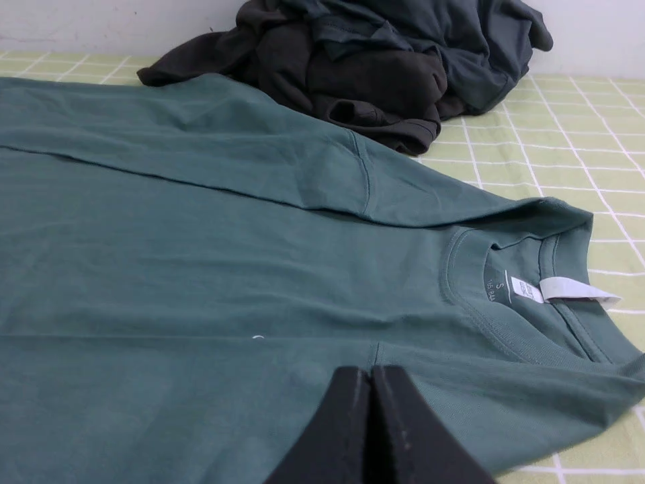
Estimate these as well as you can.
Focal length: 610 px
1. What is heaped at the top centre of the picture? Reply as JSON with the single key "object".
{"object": "pile of dark cloth"}
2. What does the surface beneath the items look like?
It is a pale yellow-green surface marked with a grid of white lines.
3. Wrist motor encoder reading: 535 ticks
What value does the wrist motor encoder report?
The wrist motor encoder reports 535 ticks.
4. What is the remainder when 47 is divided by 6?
The remainder is 5.
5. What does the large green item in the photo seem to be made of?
It seems to be made of soft fabric.
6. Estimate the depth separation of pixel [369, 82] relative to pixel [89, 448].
27.9 centimeters
